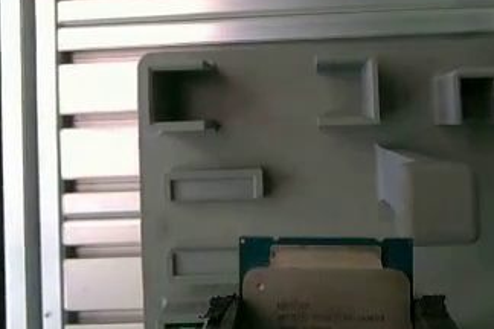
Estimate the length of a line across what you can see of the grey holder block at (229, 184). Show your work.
True size: about 5.6 cm
Edges: (167, 188), (263, 183)
Size in pixels = sqrt((263 - 167)^2 + (188 - 183)^2) = 96 px
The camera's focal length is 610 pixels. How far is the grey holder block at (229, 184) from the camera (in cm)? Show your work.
Depth = focal length * true size / size in pixels = 610 * 5.6 / 96 = 35.6 cm
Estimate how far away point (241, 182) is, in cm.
35.0
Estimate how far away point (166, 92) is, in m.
0.352
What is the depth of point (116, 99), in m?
0.373
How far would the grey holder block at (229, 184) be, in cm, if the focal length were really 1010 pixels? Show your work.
Depth = focal length * true size / size in pixels = 1010 * 5.6 / 96 = 58.9 cm
